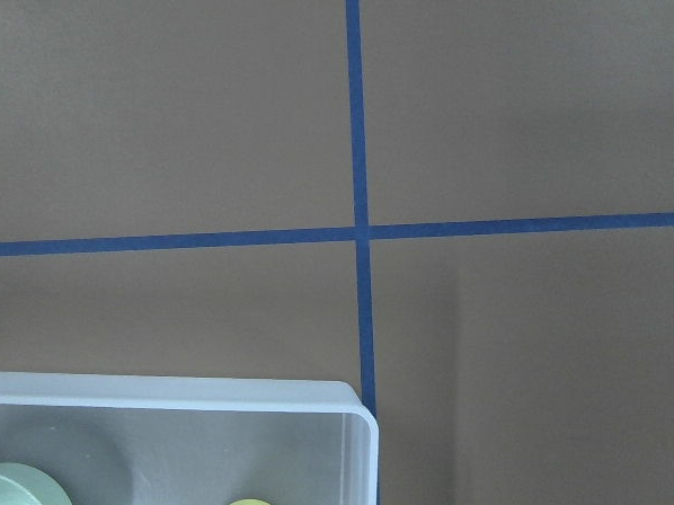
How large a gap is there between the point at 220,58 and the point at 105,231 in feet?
0.496

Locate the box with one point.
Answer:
(195, 390)

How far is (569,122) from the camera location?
378mm

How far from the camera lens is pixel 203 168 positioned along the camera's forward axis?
0.379 metres

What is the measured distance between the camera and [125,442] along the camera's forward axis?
1.218ft

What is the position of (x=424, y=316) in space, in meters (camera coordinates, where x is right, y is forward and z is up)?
(0.062, 0.374, -0.045)

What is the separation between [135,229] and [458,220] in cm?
23.2

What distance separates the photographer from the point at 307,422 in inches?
14.57

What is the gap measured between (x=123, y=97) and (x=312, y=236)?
0.171m

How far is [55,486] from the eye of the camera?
0.366 metres

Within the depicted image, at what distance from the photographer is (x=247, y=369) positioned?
37.4 centimetres

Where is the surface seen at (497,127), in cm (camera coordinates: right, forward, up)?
(11.5, 37.8, 8.9)

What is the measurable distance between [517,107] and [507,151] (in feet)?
0.107

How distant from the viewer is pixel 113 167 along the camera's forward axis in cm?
37.9

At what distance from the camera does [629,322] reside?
373 mm
